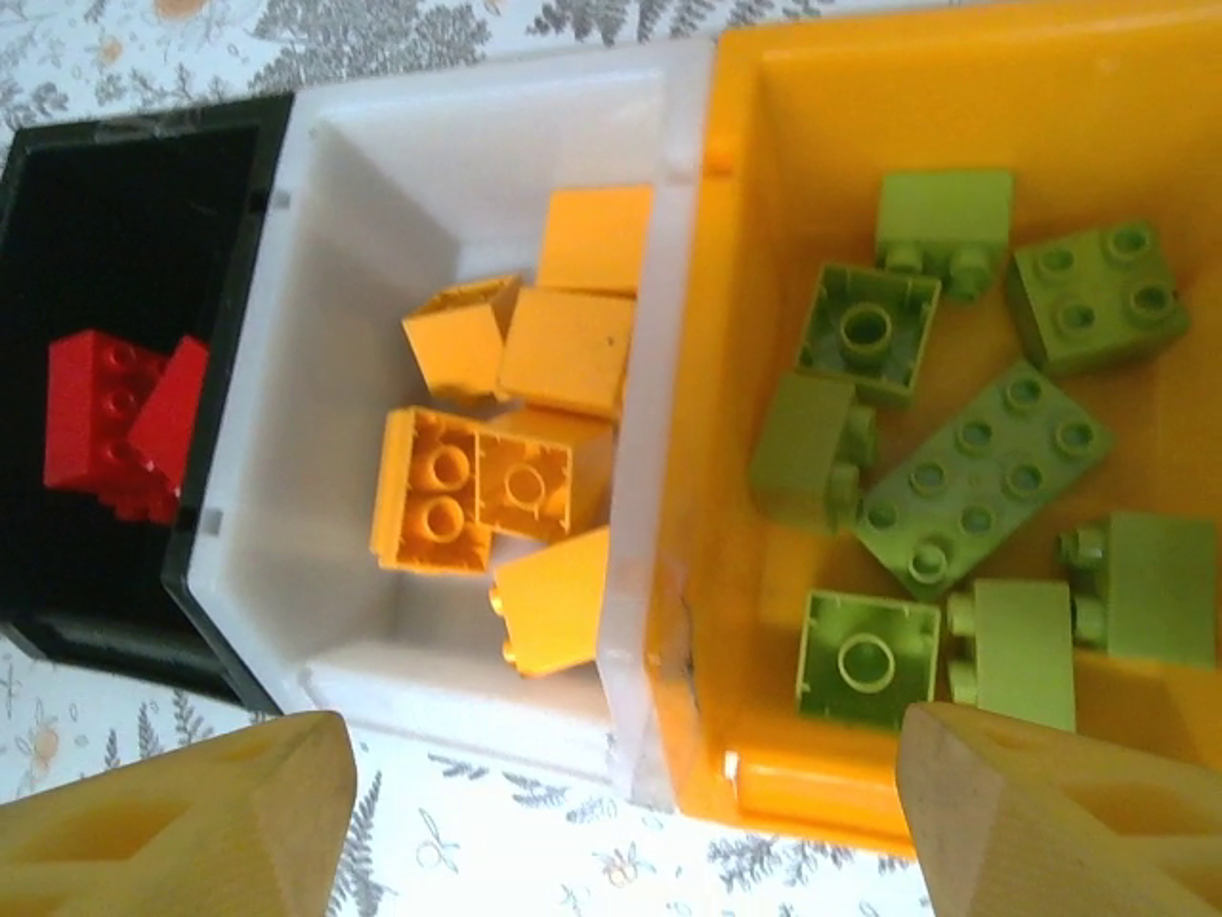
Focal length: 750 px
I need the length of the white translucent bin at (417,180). Roughly 0.177 m.
